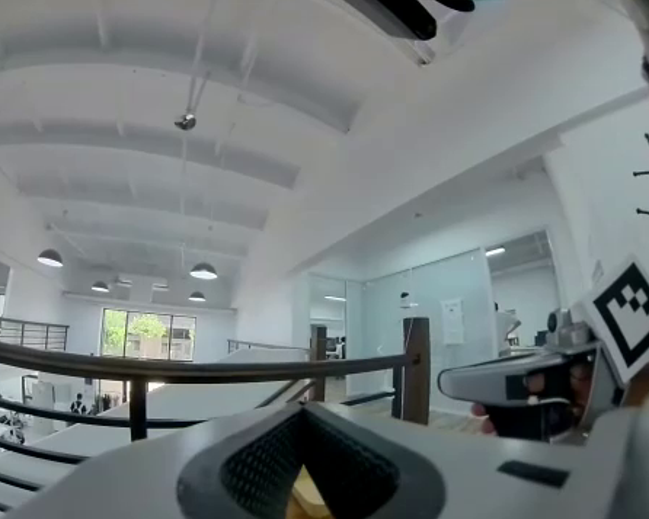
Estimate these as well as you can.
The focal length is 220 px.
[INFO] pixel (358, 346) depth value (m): 4.3
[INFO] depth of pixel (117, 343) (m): 4.2
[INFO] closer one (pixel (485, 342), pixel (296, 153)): pixel (485, 342)
